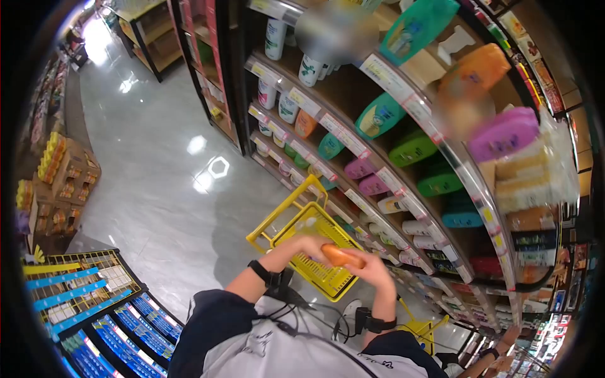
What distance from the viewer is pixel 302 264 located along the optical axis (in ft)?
2.95

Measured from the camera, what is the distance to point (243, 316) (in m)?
0.30

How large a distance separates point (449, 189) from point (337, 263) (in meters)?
0.34

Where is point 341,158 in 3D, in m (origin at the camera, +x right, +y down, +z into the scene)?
(0.109, -0.140, 0.668)

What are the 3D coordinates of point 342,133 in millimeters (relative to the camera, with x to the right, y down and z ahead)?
(82, -164, 472)

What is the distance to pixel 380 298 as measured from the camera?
14.71 inches

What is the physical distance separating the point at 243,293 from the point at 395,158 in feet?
1.56

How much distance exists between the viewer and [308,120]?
58.5 cm

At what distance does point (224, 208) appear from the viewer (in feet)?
4.06

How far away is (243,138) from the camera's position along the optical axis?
114.6cm

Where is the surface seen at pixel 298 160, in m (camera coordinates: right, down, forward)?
(-0.057, -0.182, 0.923)

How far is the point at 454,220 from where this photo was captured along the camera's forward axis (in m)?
0.46

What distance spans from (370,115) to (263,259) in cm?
39.0

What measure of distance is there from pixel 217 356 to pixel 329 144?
0.61 meters

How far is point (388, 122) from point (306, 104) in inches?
8.52

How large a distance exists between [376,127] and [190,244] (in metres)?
1.28

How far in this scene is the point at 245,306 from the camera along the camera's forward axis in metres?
0.32

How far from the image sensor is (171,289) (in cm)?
103.5
